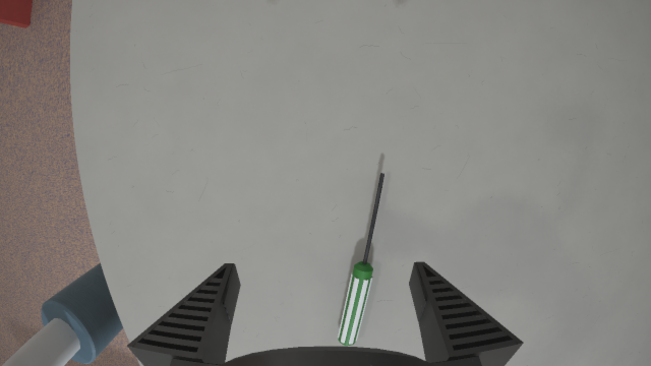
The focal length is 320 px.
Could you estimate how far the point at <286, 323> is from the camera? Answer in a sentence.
The distance from the camera to the point at <286, 323> is 0.263 meters.
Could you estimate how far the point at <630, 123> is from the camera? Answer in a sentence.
The distance between the camera and the point at <630, 123> comes out to 0.223 meters.
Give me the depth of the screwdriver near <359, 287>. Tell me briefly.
The scene depth at the screwdriver near <359, 287> is 0.238 meters.
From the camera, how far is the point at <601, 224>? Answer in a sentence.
Relative to the camera, the point at <601, 224> sits at a depth of 0.244 meters.
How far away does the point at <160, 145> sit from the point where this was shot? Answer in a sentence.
The point at <160, 145> lies at roughly 0.235 meters from the camera.
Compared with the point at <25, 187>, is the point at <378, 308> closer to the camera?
yes
